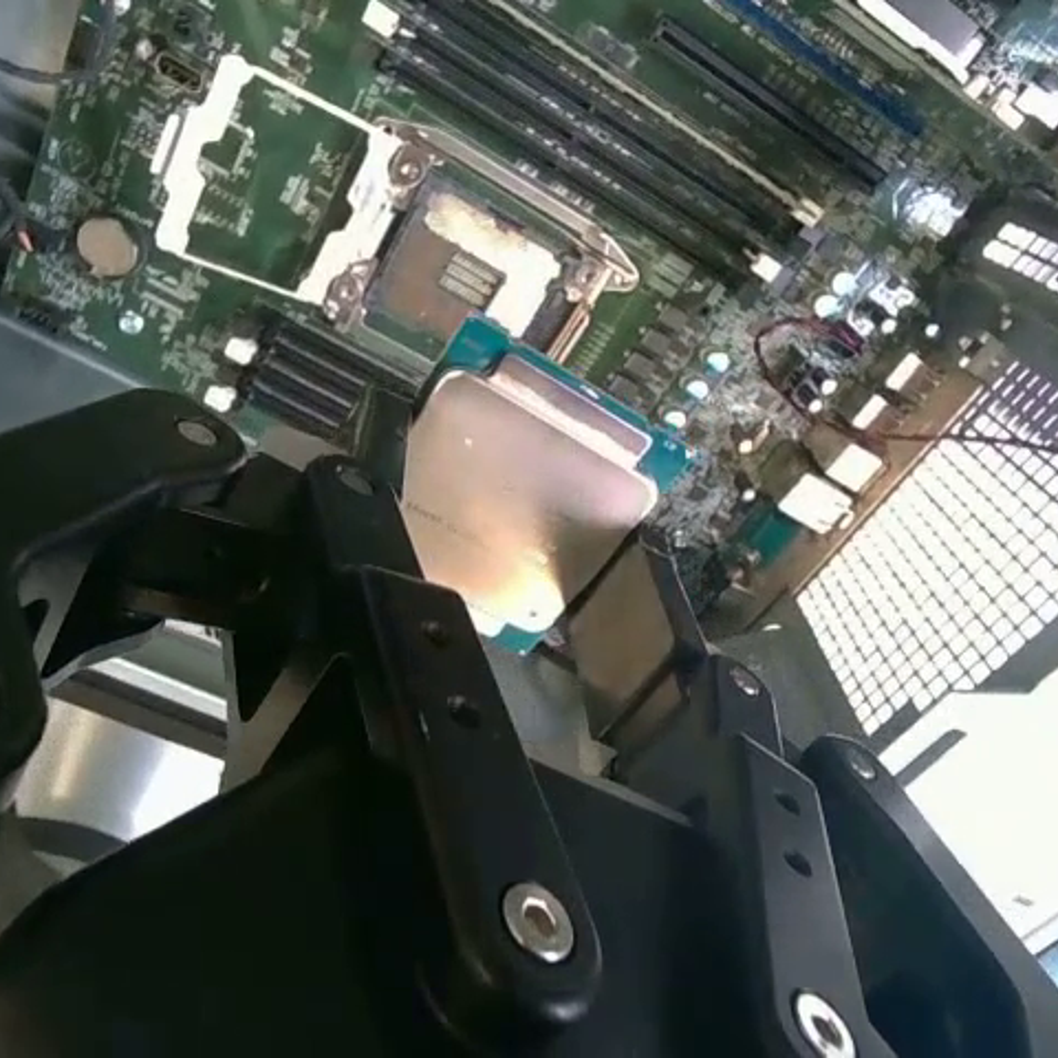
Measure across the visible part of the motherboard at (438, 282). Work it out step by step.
True size ≈ 32.7 cm
Opposite edges: (7, 282), (924, 282)
Apparent size = 924 − 7 = 917 px
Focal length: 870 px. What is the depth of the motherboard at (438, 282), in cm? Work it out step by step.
Depth = focal length × true size ÷ apparent size = 870 × 32.7 ÷ 917 = 31.0 cm
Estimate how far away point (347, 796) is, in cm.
7.6
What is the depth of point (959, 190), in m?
0.293
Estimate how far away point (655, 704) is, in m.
0.124
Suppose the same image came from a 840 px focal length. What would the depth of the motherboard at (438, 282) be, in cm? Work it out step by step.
Depth = focal length × true size ÷ apparent size = 840 × 32.7 ÷ 917 = 30.0 cm
